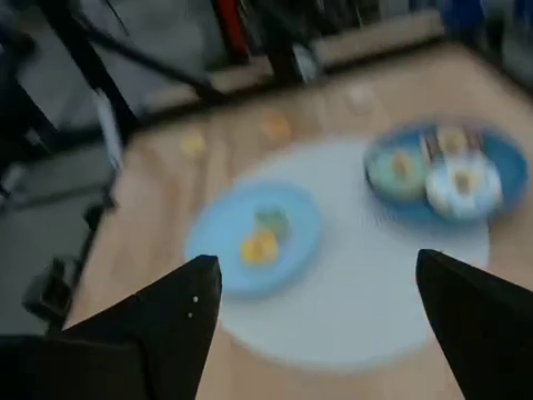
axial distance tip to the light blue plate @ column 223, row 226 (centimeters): 37.0
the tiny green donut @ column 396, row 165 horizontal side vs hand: right
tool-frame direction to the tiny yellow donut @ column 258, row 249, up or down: down
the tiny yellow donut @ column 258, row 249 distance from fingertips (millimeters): 345
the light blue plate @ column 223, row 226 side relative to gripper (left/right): left
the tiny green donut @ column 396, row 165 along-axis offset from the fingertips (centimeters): 35.8
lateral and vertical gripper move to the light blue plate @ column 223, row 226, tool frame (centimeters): 9.9 to the left, 15.6 down
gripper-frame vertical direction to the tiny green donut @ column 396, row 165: down
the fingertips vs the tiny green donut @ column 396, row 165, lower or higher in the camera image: lower
